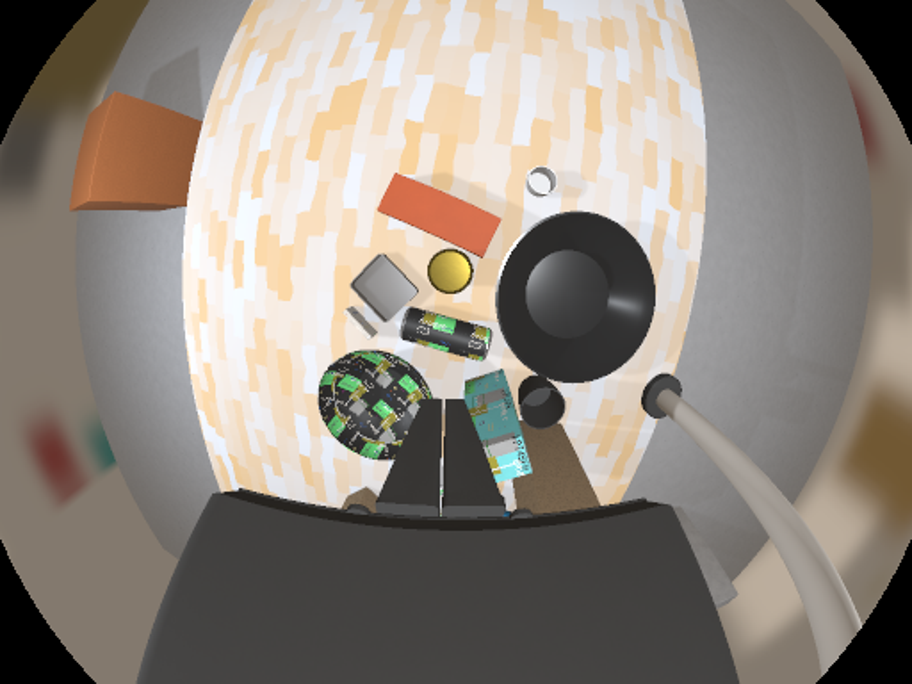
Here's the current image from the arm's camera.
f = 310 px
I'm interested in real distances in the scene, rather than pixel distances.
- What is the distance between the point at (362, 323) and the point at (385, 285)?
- 70 mm
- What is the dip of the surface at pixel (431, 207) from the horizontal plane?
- 0 deg
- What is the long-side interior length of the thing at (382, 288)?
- 84 mm
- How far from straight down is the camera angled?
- 15 deg
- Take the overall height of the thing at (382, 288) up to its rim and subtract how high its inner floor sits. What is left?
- 14 mm
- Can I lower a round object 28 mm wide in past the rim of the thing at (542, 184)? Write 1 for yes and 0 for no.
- 1
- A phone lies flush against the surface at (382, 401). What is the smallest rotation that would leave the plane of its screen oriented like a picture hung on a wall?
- 90 deg
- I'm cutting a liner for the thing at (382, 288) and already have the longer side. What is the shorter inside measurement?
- 71 mm
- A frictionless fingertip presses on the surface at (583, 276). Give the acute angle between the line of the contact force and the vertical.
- 0 deg
